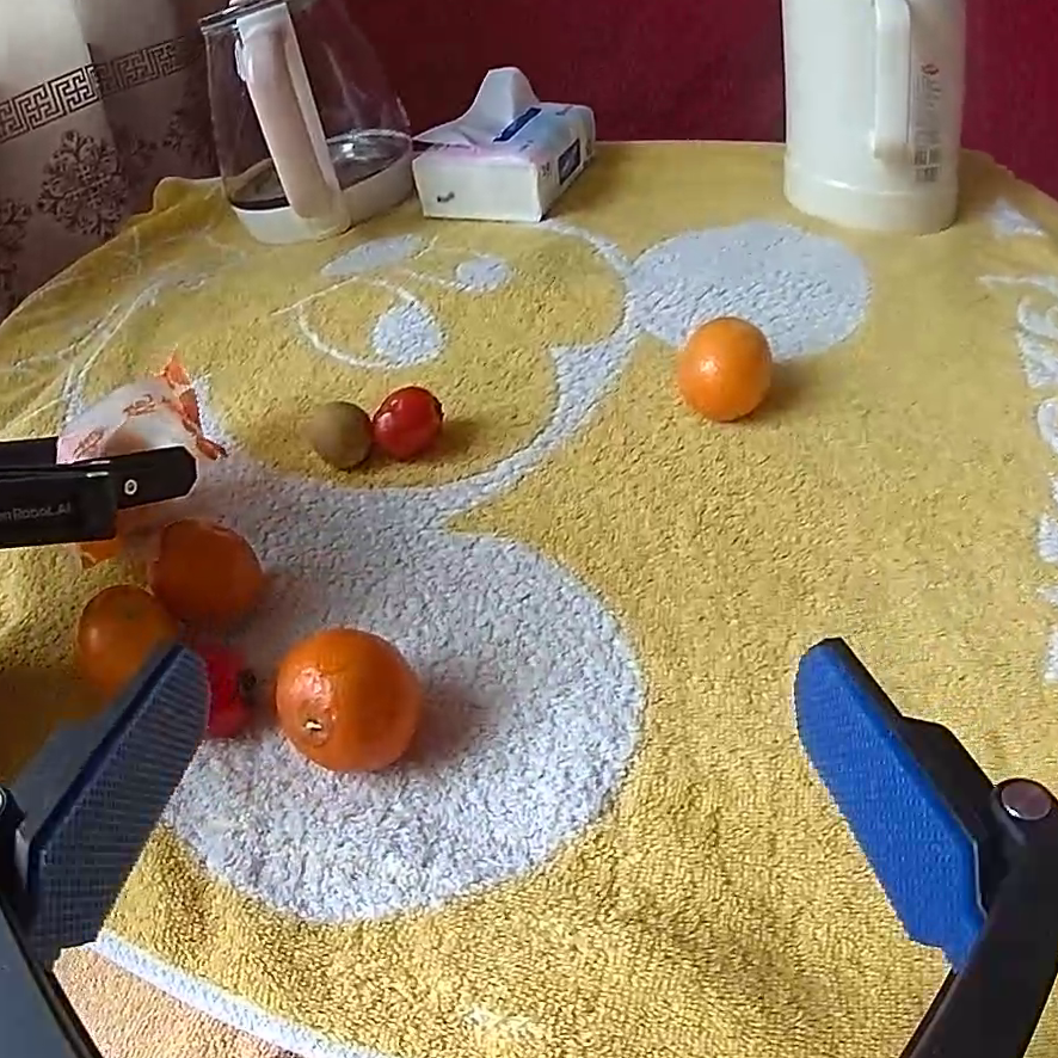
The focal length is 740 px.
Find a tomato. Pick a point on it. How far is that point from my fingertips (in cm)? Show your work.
Where the fingertips would meet: pixel (500, 646), depth ≈ 12.9 cm
Tomato: pixel (406, 423), depth ≈ 29.0 cm
Forward = object depth - fingertip depth = 29.0 - 12.9 = 16.1 cm
Right of the fingertips ≈ -3.6 cm
Down from the fingertips ≈ -4.5 cm
Total distance = √(forward² + right² + down²) = √(16.1² + (-3.6)² + (-4.5)²) = 17.1 cm
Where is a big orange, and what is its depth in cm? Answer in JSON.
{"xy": [346, 687], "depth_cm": 17.8}
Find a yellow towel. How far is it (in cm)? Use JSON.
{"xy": [606, 914], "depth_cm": 14.9}
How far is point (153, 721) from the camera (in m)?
0.092
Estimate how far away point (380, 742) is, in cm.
17.8
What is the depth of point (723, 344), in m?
0.277
